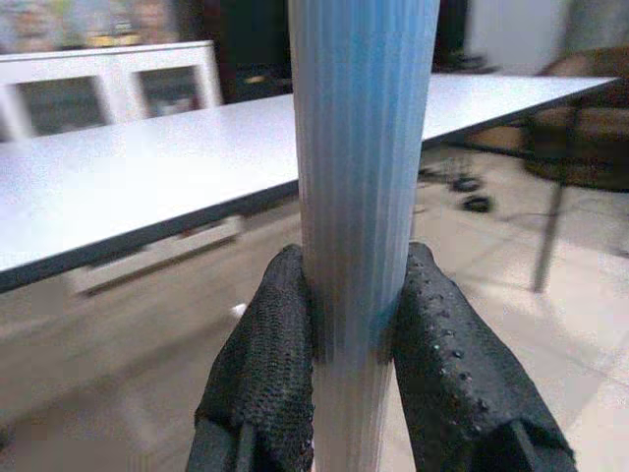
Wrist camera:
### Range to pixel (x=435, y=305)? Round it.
7 centimetres.

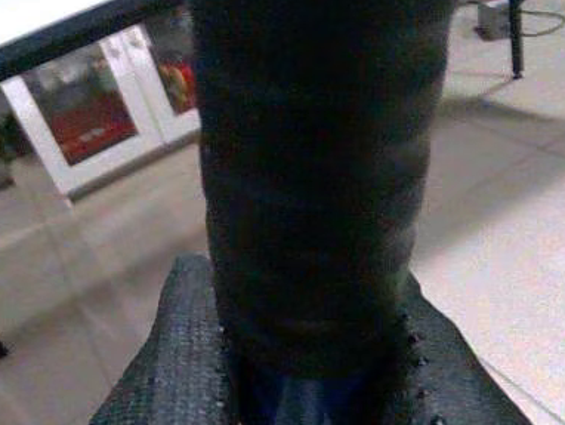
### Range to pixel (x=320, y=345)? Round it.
7 centimetres.

